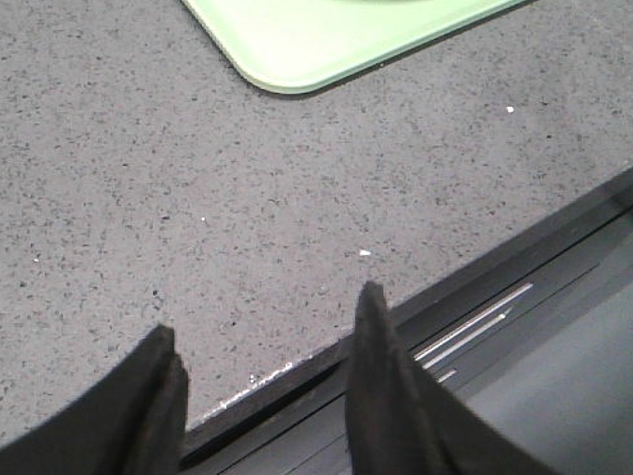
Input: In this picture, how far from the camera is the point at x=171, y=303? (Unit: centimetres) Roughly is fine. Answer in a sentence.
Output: The point at x=171, y=303 sits 29cm from the camera.
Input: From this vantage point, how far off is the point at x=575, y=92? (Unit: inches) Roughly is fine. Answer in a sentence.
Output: The point at x=575, y=92 appears at a camera distance of 16in.
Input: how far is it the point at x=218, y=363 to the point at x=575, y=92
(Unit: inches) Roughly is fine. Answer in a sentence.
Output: The point at x=575, y=92 lies at a distance from the point at x=218, y=363 of about 11in.
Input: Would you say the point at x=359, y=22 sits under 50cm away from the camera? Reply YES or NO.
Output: YES
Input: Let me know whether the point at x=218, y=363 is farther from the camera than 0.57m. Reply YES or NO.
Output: NO
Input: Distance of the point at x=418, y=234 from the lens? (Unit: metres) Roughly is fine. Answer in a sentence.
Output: The distance from the camera to the point at x=418, y=234 is 0.33m.
